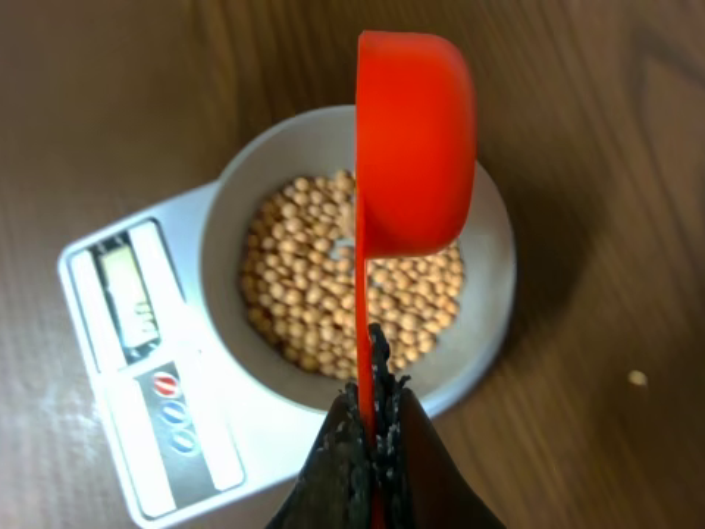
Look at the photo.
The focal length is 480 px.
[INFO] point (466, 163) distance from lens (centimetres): 11.5
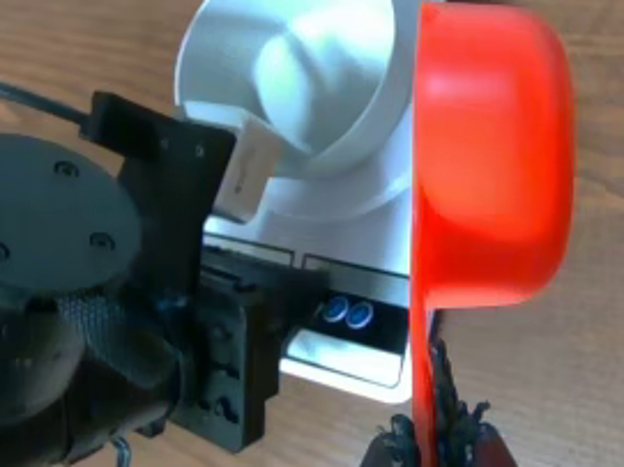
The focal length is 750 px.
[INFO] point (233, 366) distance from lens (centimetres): 29.2
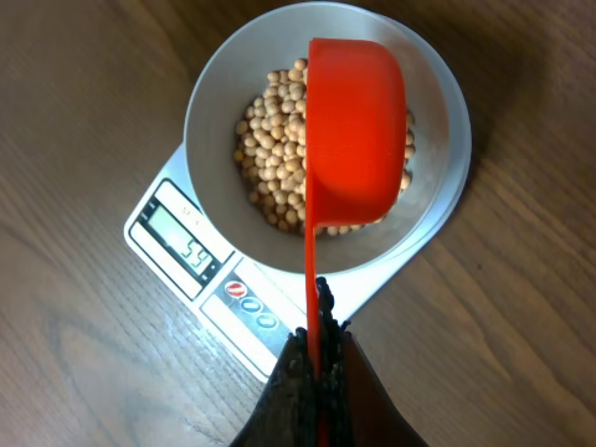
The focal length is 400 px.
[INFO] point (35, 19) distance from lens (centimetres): 30.4
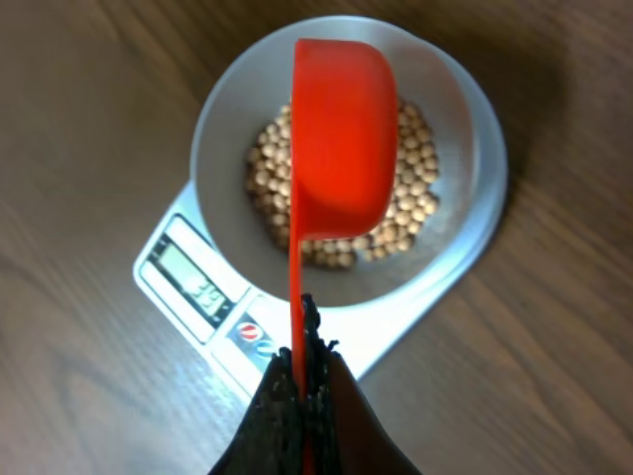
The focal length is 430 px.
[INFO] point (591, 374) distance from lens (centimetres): 22.6
